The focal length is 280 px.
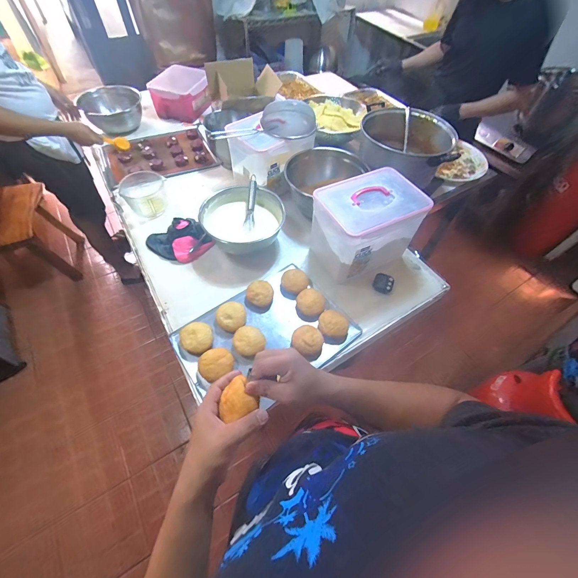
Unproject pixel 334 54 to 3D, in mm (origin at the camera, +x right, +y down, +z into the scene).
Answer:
(292, -1497, 1795)

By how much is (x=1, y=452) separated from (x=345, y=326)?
5.398 ft

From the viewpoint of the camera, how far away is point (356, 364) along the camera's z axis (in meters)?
1.716

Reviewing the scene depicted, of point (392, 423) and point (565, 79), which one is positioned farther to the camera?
point (565, 79)

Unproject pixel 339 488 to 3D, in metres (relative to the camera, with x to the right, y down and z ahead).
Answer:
(0.048, 0.189, 0.266)

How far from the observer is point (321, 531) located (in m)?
0.235

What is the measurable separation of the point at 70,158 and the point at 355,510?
1.483 m

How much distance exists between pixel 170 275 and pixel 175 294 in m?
0.078

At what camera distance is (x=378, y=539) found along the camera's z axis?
21.7 centimetres

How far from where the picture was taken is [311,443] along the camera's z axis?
423mm

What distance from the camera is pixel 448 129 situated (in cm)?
92.8

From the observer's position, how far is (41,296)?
63.57 inches

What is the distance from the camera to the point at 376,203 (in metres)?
0.786

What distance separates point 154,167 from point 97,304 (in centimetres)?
98.1

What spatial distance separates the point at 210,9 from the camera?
1.448 metres

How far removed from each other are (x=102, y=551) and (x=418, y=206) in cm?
167.0

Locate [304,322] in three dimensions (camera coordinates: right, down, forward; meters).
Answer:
(0.045, 0.098, 0.825)

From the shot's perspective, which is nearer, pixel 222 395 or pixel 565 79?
pixel 222 395

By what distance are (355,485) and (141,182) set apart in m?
1.125

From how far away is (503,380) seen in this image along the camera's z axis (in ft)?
2.841

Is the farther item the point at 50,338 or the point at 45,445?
the point at 50,338

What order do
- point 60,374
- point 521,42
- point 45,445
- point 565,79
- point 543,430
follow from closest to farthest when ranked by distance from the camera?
point 543,430 → point 521,42 → point 565,79 → point 45,445 → point 60,374

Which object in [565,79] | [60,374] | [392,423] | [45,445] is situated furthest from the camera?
[60,374]
